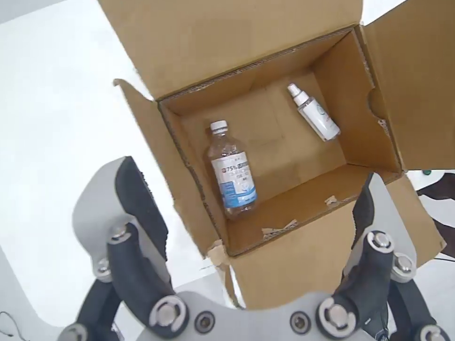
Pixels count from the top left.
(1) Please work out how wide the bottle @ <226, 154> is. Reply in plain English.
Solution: Edge to edge, the bottle @ <226, 154> spans 2.4 inches.
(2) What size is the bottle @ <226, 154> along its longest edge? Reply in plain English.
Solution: From one end to the other, the bottle @ <226, 154> is roughly 6.7 inches.
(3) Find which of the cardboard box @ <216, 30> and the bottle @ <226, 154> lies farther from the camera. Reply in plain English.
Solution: Between the bottle @ <226, 154> and the cardboard box @ <216, 30>, the one that lies farther from the camera is the bottle.
